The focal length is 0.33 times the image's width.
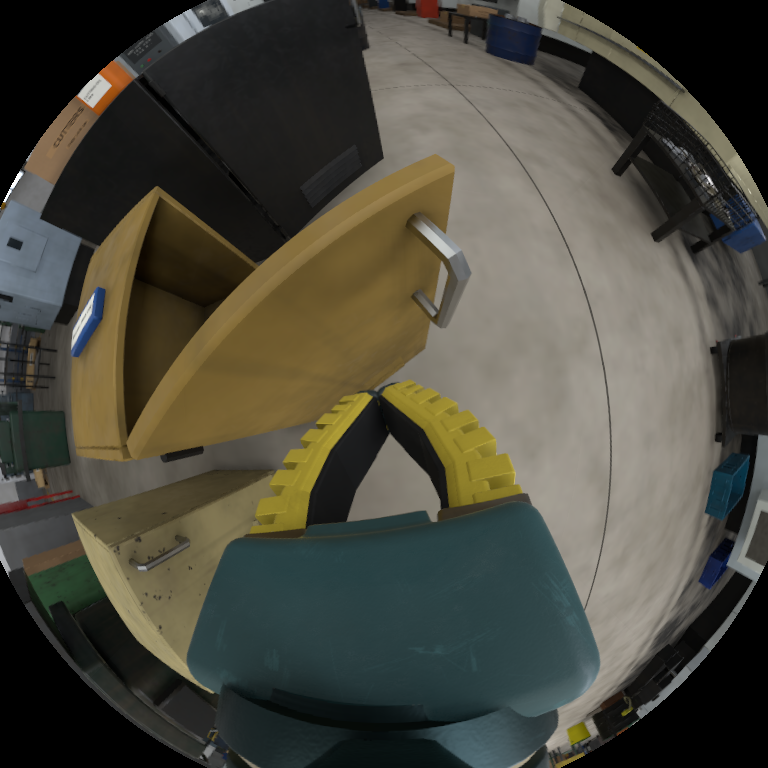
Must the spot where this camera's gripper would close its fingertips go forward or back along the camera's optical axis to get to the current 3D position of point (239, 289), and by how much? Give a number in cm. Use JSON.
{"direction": "back", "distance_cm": 2.9}

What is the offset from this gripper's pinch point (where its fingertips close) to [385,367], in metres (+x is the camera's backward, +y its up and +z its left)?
(-0.376, 0.049, -0.003)

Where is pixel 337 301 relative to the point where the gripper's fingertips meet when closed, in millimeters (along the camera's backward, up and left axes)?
(-26, 71, 32)

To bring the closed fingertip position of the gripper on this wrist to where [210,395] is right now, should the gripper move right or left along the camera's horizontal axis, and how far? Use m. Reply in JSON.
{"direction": "left", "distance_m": 0.120}

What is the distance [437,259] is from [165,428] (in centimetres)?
25.7

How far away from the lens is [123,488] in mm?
896

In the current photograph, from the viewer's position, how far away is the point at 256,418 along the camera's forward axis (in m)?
0.253

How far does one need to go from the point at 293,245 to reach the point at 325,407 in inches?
14.88

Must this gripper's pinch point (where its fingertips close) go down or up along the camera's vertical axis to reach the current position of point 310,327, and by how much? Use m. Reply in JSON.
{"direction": "up", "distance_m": 0.055}

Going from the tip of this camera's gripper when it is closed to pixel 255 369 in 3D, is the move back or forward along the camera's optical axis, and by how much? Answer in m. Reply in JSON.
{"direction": "forward", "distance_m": 0.027}

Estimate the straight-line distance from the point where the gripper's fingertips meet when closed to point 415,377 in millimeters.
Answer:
582

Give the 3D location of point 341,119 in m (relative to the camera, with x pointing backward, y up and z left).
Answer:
(-0.447, 0.773, 0.124)

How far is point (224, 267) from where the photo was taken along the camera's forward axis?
0.351 metres

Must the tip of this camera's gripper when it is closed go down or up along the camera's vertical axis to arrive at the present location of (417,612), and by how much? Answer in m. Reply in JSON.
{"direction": "down", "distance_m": 0.021}

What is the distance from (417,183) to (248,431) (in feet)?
0.960

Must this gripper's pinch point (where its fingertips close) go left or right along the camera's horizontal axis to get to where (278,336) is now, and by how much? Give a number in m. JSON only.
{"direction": "left", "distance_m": 0.068}

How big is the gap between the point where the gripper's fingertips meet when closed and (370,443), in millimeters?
24

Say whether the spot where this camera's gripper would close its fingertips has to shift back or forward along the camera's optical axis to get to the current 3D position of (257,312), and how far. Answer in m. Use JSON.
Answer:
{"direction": "back", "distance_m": 0.022}

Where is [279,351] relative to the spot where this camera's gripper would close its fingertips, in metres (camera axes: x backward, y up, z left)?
(-0.031, 0.038, 0.074)

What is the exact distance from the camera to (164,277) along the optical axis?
0.304m
